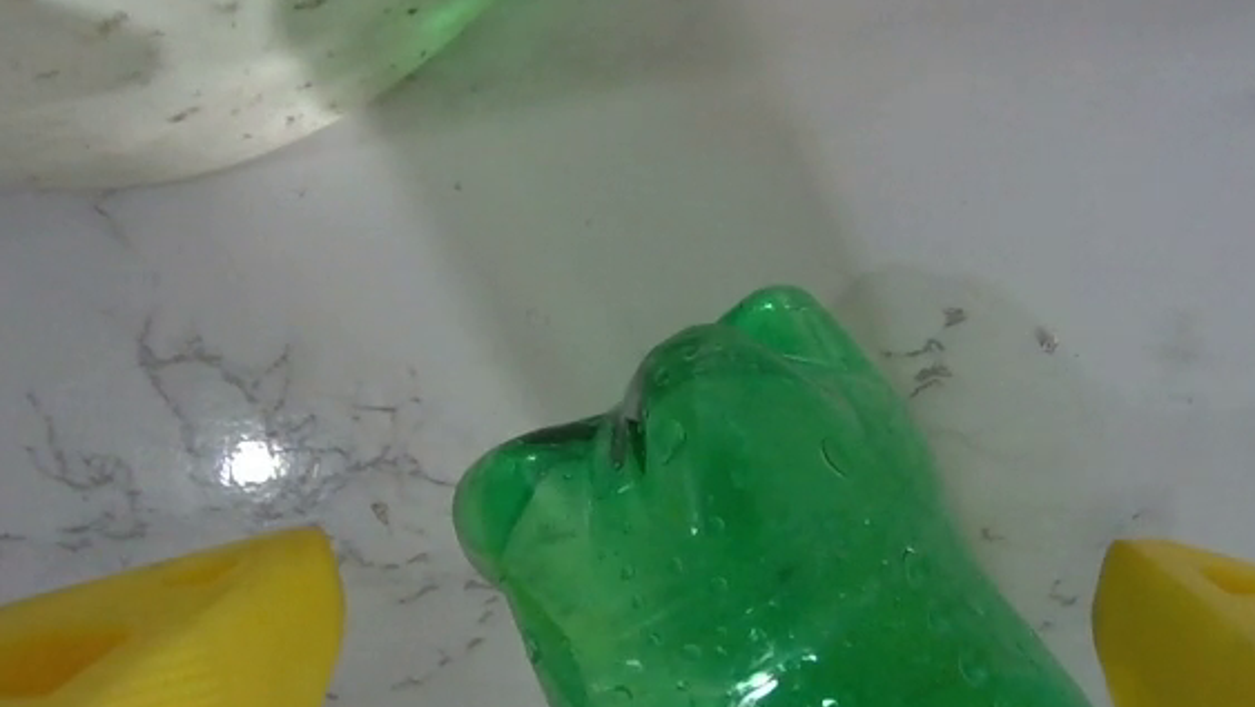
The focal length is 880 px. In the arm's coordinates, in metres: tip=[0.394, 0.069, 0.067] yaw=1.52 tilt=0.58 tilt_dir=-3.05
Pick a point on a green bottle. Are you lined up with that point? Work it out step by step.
Green bottle: at (759, 594)
Spot straight below the gripper: (718, 582)
Gap right in the picture ≈ 0.004 m
Gap up in the picture ≈ -0.001 m
Picture right, in the arm's axes = (cos(yaw), sin(yaw)) = (cos(1.52), sin(1.52)) = (0.051, 0.999)
Picture up, in the arm's axes = (-sin(yaw), cos(yaw)) = (-0.999, 0.051)
Move = gap right · picture right + gap up · picture up = 0.004 · (0.051, 0.999) + (-0.001) · (-0.999, 0.051) = (0.001, 0.004) m
Target = tip + move = (0.394, 0.069) + (0.001, 0.004) = (0.395, 0.073) m
Length of the move = √(0.001² + 0.004²) = 0.004 m
Lined up (within 0.02 m)? 0.004 < 0.02, so yes
